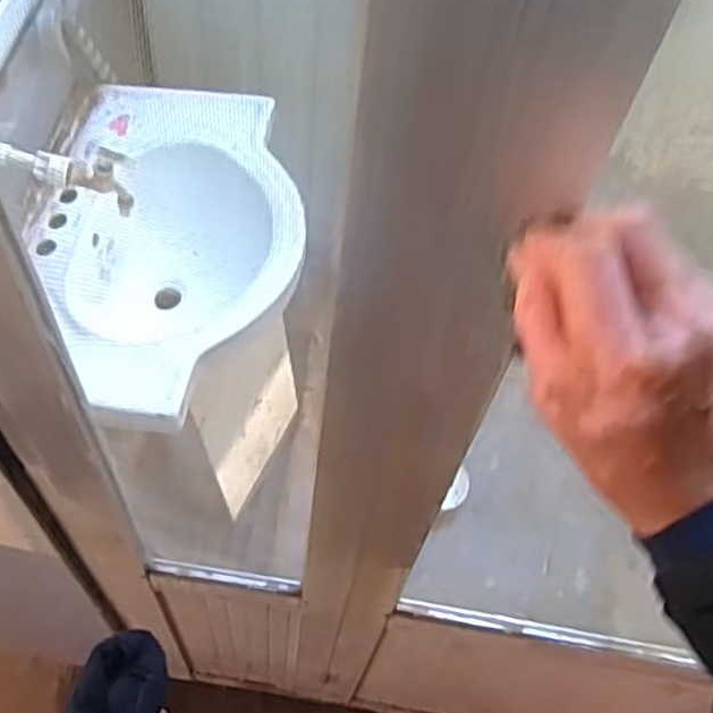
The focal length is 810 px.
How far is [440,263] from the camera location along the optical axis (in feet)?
1.406

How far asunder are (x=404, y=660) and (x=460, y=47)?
132.1 centimetres

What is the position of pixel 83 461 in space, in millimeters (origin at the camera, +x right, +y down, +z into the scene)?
(-242, 95, 688)

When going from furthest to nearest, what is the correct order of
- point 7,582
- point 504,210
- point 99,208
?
point 7,582 → point 99,208 → point 504,210

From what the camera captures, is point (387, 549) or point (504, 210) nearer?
point (504, 210)

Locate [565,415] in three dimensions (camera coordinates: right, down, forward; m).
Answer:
(0.091, 0.028, 0.368)

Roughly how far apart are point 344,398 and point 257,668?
0.965m

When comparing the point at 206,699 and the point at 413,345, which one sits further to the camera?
the point at 206,699

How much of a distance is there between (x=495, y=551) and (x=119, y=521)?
3.548ft

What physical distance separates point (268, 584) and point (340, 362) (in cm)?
51.7

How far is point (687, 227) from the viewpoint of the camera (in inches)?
88.73

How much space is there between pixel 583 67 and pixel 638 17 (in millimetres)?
25

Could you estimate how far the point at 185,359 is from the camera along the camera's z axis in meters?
1.113

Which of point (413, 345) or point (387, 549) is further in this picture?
point (387, 549)

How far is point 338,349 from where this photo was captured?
0.510m

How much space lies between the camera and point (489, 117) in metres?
0.354

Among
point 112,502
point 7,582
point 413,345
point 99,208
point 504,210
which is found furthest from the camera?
point 7,582

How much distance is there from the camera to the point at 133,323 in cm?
135.8

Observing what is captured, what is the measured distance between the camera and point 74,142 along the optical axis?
134.4 cm

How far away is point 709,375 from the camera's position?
33.8 cm

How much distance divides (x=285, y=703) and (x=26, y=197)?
100.7 centimetres

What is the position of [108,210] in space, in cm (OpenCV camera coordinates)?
(-38.8, -22.0, 125.8)

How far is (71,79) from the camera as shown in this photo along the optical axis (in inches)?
54.49
